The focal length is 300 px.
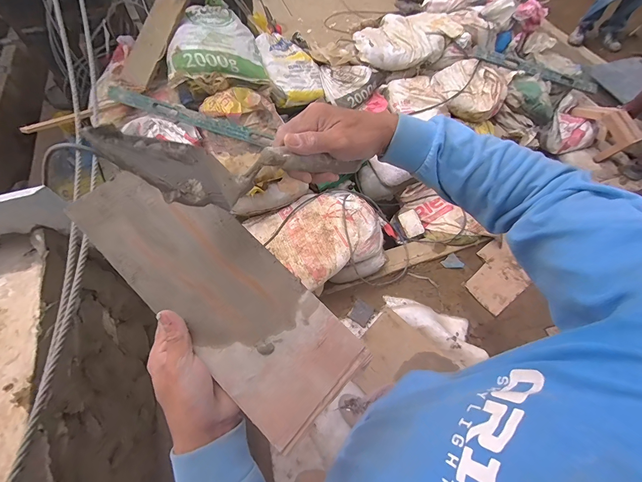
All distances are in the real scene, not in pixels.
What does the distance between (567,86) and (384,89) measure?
130.4 cm

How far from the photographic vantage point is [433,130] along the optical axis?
0.335 m

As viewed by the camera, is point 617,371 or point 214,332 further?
point 214,332

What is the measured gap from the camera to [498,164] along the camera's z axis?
0.336m

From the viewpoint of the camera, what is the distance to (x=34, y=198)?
59.2cm

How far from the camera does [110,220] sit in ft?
1.076

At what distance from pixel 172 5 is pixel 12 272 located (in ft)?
4.790

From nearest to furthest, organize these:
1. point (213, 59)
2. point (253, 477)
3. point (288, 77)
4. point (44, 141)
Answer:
point (253, 477), point (213, 59), point (288, 77), point (44, 141)

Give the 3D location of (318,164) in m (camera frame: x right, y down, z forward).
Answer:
(-0.003, -0.085, 0.332)

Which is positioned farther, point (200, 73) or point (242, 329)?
point (200, 73)

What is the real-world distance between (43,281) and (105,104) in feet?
3.787

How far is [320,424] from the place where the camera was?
126.9 centimetres

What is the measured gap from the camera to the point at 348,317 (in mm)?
1536

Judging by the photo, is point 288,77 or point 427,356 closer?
point 427,356

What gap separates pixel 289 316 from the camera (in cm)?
31.9

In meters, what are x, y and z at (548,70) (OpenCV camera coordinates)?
(1.478, -1.102, 1.938)

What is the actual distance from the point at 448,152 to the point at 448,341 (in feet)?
4.256

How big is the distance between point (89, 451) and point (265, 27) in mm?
2046

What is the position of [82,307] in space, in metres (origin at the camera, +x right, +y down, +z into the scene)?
(-0.560, 0.157, 0.699)

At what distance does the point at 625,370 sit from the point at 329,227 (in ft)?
4.345

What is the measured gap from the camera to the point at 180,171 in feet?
0.881

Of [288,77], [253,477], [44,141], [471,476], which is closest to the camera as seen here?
[471,476]

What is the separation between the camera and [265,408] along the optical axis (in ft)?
0.934
